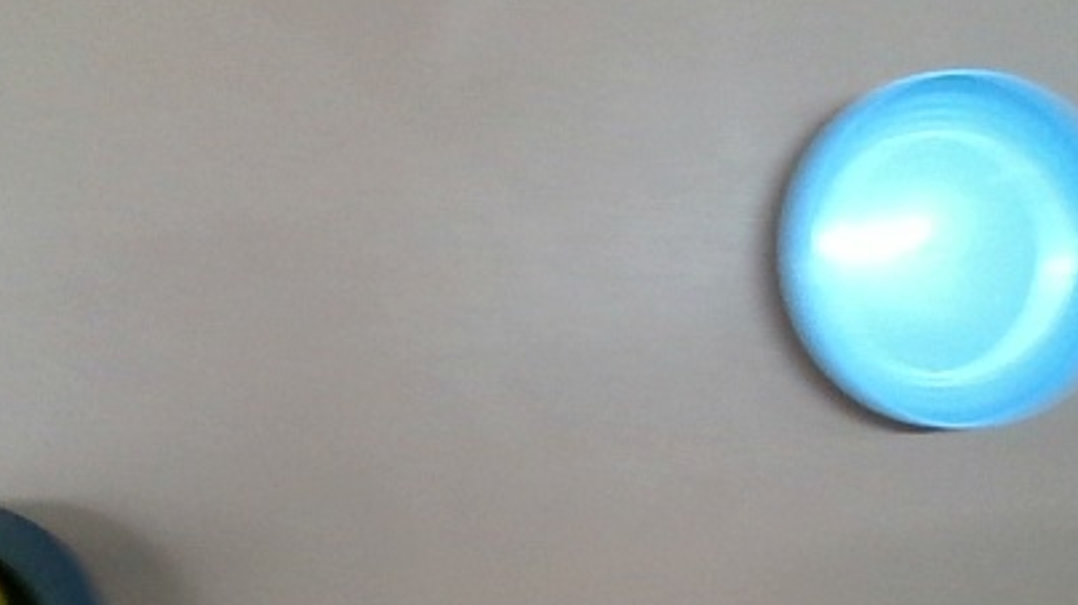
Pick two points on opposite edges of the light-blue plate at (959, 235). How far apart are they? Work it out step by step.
Real size: about 19.7 cm
Edge pixels: (959, 73), (959, 427)
Size in the image = 427 - 73 = 354 px
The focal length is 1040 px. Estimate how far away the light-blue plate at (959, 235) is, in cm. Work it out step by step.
Distance from the camera = focal length * real size / size in the image = 1040 * 19.7 / 354 = 57.9 cm
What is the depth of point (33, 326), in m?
0.54
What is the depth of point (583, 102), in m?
0.57
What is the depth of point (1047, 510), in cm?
60.0
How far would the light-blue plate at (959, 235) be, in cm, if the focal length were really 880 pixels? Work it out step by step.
Distance from the camera = focal length * real size / size in the image = 880 * 19.7 / 354 = 49.0 cm
